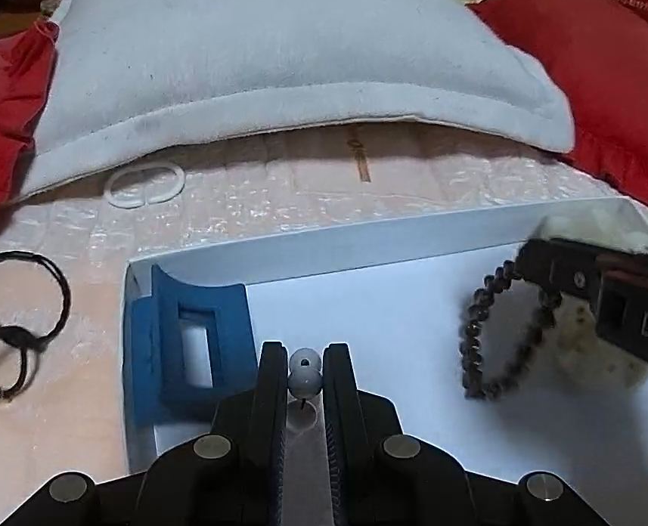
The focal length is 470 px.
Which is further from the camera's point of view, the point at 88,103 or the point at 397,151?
the point at 397,151

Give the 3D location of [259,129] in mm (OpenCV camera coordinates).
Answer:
(-38, -80, 269)

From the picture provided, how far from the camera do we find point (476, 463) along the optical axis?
0.666 ft

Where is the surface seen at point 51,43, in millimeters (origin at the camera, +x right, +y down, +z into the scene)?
(-174, -141, 237)

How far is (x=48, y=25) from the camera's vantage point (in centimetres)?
24.9

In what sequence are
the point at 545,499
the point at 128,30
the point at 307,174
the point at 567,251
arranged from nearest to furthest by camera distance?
the point at 545,499
the point at 567,251
the point at 128,30
the point at 307,174

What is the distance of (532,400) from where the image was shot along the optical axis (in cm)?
22.6

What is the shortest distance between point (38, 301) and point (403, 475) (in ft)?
0.730

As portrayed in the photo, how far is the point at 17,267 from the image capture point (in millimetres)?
222

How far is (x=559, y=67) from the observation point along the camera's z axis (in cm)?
37.3

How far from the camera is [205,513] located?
0.225 ft

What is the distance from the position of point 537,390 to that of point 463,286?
0.075 metres

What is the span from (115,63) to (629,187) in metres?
0.417

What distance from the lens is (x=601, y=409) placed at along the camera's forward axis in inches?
8.89

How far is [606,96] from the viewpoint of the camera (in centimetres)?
35.6

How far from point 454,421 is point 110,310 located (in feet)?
0.615

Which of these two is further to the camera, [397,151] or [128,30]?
[397,151]
